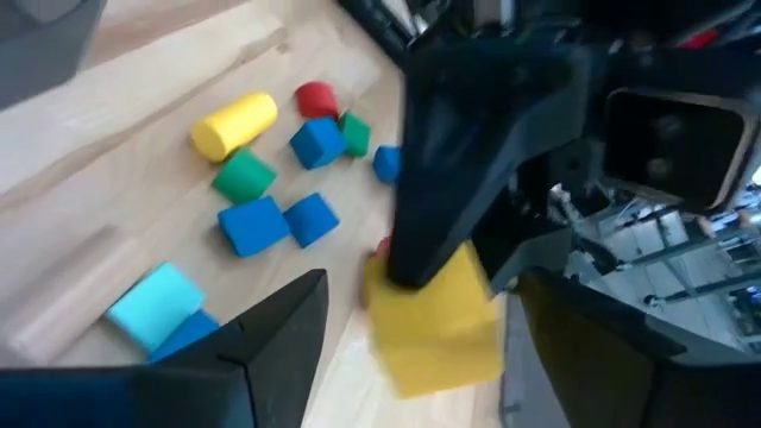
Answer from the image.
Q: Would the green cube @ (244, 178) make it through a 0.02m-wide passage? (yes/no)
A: no
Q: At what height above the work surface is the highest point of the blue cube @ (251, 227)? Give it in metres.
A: Its top is 0.023m up.
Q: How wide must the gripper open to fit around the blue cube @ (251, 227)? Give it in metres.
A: Somewhere near 0.039m.
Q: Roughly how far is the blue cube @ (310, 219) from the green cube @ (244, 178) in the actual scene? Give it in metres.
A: Around 0.053m.
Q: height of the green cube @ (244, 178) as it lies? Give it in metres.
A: I'd say 0.021m.
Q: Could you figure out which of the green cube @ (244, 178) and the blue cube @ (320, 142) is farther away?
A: The blue cube sits farther back.
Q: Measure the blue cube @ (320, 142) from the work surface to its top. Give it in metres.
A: Its top is 0.031m up.
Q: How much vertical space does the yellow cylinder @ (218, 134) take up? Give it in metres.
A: It's 0.028m tall.
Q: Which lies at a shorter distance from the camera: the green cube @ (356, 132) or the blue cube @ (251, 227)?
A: Looks like the blue cube.
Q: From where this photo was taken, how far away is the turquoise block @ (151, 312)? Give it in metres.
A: 0.188m or so.
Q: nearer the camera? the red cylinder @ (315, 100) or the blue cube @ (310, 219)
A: The blue cube sits closer.
